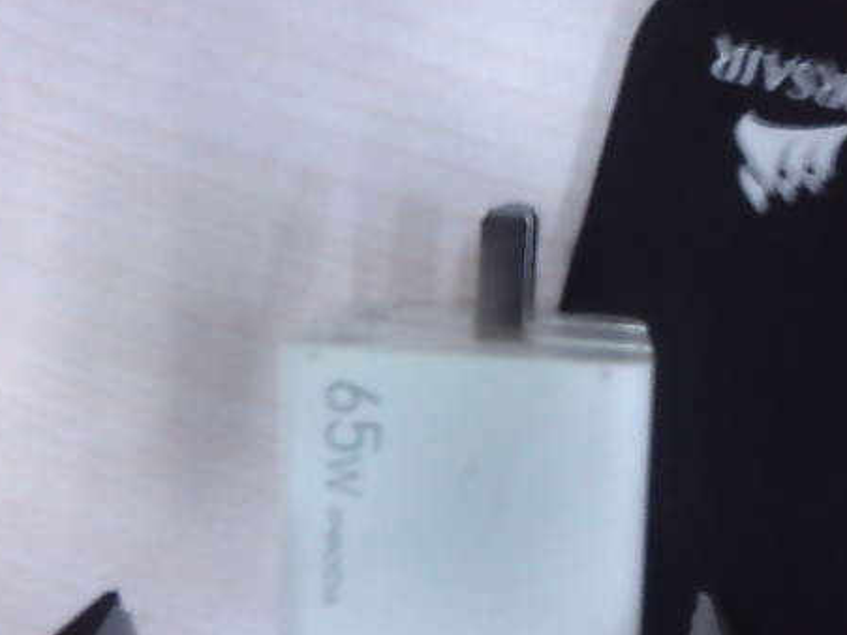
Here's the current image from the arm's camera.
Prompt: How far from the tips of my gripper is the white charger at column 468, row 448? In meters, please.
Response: Roughly 0.019 meters.

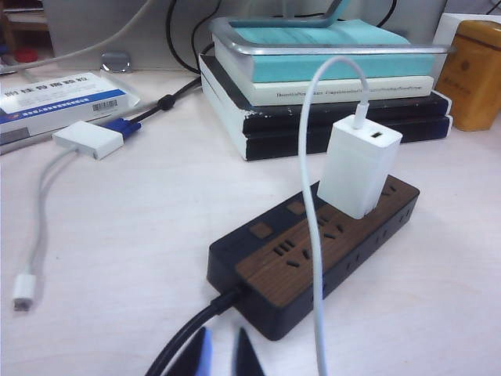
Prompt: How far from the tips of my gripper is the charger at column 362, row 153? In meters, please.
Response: Roughly 0.188 meters.

